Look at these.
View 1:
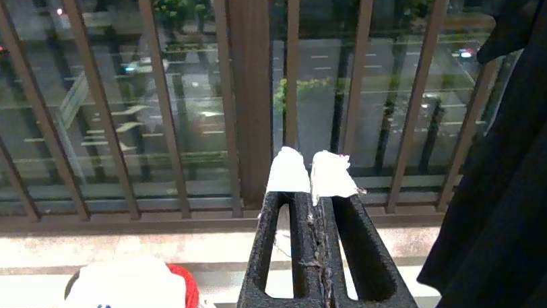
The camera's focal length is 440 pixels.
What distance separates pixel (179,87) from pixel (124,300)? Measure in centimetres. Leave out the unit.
42.0
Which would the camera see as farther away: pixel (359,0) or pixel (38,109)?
pixel (38,109)
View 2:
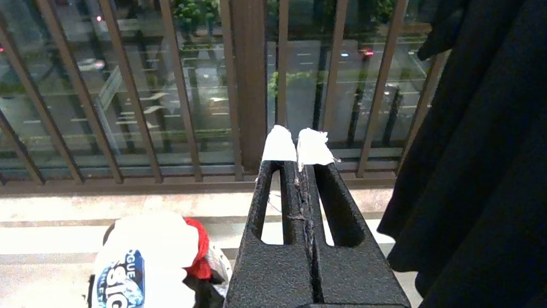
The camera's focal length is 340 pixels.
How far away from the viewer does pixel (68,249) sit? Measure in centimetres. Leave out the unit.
119.8
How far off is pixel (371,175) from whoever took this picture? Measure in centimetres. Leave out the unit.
108.5
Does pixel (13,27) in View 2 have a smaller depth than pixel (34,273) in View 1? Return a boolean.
true
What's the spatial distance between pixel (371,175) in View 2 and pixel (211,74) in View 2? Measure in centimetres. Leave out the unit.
57.6
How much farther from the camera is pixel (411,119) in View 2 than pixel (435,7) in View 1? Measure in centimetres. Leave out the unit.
20.5
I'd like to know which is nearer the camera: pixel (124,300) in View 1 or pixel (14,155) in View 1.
pixel (124,300) in View 1
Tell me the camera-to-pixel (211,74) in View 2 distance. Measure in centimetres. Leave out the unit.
86.3
